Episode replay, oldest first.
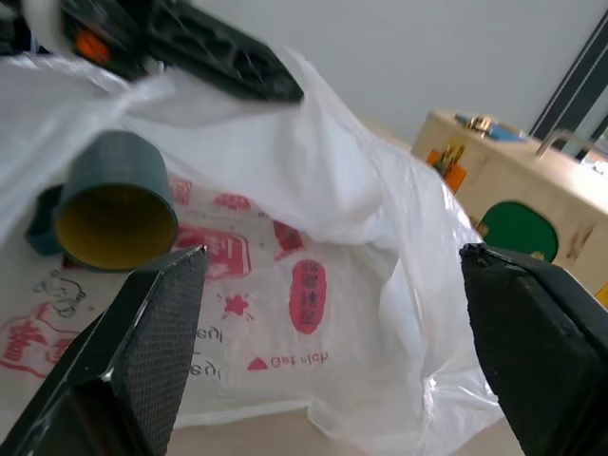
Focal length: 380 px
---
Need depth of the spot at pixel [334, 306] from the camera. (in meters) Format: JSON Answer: {"value_m": 0.230}
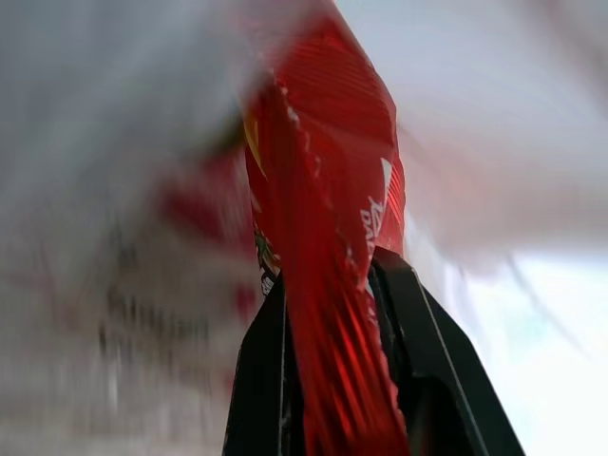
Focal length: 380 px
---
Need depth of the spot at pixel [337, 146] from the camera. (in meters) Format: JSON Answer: {"value_m": 0.069}
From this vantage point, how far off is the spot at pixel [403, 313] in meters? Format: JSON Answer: {"value_m": 0.066}
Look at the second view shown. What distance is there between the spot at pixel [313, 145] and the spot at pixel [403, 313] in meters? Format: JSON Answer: {"value_m": 0.034}
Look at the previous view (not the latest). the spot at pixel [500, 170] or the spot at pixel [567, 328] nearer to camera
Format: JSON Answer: {"value": "spot at pixel [567, 328]"}
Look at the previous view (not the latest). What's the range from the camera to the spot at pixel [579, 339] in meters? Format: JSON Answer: {"value_m": 0.060}
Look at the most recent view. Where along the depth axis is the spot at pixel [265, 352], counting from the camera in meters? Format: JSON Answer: {"value_m": 0.065}
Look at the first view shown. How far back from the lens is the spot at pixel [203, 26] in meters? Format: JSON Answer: {"value_m": 0.162}
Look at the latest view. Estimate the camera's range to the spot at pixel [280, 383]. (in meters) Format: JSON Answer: {"value_m": 0.061}
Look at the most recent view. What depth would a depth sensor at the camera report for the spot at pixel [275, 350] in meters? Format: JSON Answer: {"value_m": 0.065}
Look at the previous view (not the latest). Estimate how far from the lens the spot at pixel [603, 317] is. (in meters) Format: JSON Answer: {"value_m": 0.062}
